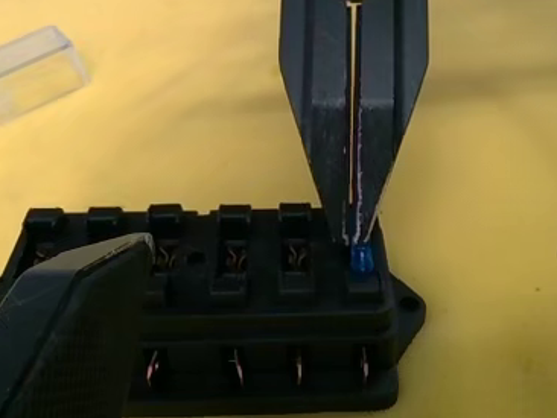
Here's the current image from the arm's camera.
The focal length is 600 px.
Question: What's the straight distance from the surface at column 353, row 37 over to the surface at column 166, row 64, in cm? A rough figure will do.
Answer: 18 cm.

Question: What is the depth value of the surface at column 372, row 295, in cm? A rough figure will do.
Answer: 13 cm.

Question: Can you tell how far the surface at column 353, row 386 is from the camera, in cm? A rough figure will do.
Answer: 13 cm.

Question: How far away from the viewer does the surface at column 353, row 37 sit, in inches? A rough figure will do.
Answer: 5 in.

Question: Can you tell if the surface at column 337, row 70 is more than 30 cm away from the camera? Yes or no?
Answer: No.

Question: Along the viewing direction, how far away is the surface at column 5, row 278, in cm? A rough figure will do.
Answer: 14 cm.

